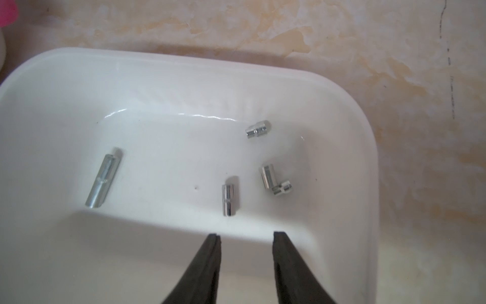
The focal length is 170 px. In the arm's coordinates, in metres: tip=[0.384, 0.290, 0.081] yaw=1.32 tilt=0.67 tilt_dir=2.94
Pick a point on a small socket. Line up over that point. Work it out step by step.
Small socket: at (257, 130)
Where the gripper would land: (247, 223)
Error right in the picture ≈ 0.009 m
Error up in the picture ≈ 0.082 m
Picture right, in the arm's axes = (cos(yaw), sin(yaw)) = (cos(1.32), sin(1.32)) = (0.248, 0.969)
Picture up, in the arm's axes = (-sin(yaw), cos(yaw)) = (-0.969, 0.248)
Move = error right × picture right + error up × picture up = 0.009 × (0.248, 0.969) + 0.082 × (-0.969, 0.248) = (-0.077, 0.029) m
New position = tip + move = (0.384, 0.290) + (-0.077, 0.029) = (0.307, 0.319) m
Distance to move = √((-0.077)² + 0.029²) = 0.082 m
Lined up before moving (within 0.02 m)? 0.082 ≥ 0.02, so no
